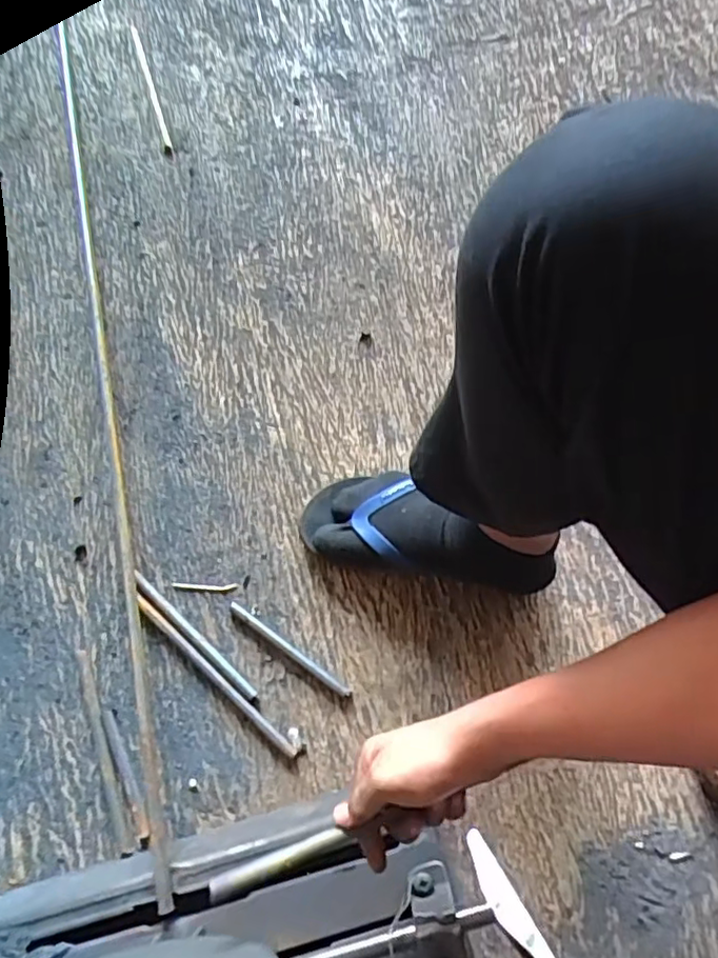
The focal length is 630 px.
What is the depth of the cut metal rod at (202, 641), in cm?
66.1
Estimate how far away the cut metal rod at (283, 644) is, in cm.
64.9
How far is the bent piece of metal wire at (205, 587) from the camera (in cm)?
67.8
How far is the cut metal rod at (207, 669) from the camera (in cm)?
64.8
